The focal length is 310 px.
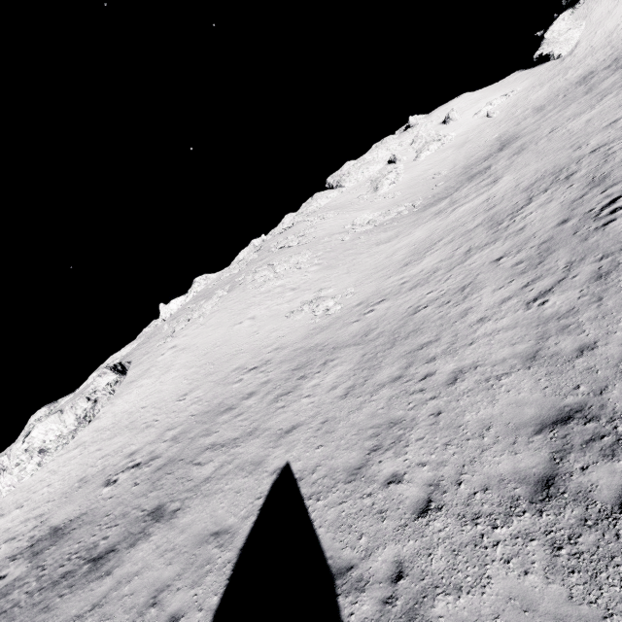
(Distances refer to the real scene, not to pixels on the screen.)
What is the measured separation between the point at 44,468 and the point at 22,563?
11.7m

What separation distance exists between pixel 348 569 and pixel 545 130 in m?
45.8

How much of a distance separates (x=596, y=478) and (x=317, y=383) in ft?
33.0

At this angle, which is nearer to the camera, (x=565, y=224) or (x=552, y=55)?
(x=565, y=224)

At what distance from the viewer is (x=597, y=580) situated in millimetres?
4207

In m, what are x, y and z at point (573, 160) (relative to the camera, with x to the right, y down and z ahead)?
(17.59, -10.05, 20.81)

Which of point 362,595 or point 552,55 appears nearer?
point 362,595

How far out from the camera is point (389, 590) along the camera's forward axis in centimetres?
537

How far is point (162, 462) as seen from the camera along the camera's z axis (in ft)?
47.8

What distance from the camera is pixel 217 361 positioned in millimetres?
23031

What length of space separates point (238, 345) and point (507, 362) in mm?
18527

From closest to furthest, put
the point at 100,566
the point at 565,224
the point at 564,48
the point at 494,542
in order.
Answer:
1. the point at 494,542
2. the point at 100,566
3. the point at 565,224
4. the point at 564,48

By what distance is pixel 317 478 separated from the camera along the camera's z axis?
8789mm

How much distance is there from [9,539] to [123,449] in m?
5.89

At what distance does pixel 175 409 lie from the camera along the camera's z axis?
63.7ft

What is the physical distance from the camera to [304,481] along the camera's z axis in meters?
8.95

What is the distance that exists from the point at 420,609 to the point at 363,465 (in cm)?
348

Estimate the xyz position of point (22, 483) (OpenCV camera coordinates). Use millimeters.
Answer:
(-20022, 11986, 21609)

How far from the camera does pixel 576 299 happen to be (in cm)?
960

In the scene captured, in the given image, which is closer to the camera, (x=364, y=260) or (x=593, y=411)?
(x=593, y=411)

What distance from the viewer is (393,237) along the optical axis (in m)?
30.2

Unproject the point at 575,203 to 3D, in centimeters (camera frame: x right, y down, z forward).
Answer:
(1309, -531, 1537)

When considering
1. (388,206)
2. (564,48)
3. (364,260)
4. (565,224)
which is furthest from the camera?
(564,48)
